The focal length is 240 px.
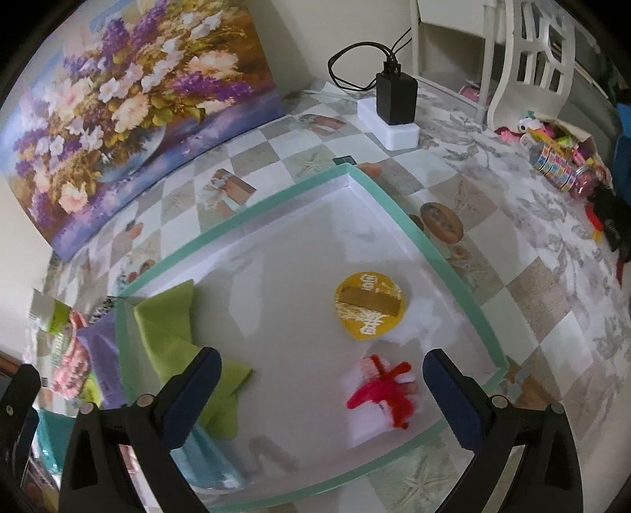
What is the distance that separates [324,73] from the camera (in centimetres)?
38.2

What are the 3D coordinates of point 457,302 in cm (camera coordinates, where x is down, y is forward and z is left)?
(1.8, 16.6, -10.6)

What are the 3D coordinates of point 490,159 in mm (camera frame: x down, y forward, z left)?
(-169, 250, -242)

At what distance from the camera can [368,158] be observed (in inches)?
10.65

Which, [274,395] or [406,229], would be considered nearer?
[274,395]

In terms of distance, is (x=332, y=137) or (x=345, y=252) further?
(x=332, y=137)

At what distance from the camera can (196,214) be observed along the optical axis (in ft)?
0.89

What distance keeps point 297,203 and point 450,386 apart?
21.0 cm

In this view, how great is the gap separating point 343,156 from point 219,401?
296 millimetres

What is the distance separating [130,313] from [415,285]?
0.971ft

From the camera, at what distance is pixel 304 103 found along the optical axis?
36.7cm

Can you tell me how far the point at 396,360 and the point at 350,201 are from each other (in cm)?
15.7

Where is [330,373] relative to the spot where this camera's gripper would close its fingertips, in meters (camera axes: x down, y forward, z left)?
(0.034, 0.041, -0.007)

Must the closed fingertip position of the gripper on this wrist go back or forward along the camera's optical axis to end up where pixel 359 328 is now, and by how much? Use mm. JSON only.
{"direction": "forward", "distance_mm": 36}

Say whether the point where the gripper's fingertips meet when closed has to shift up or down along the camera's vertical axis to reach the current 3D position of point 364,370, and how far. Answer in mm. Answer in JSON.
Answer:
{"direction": "down", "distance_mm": 26}

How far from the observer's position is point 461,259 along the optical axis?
0.643 feet

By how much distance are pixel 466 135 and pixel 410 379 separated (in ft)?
1.19

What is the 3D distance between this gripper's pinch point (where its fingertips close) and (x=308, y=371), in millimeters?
56

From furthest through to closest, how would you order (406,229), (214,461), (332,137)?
(332,137) → (406,229) → (214,461)

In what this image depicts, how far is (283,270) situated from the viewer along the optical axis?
21.3cm

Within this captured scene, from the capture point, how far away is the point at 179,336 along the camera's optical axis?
0.564 ft

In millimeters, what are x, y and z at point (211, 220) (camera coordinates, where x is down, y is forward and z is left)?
(-68, 261, 127)

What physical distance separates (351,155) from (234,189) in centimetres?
15.3

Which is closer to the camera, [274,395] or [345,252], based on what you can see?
[274,395]

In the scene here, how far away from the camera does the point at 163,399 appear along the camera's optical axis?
0.06 meters

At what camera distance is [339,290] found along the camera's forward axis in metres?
0.18

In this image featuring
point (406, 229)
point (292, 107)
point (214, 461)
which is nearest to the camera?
point (214, 461)
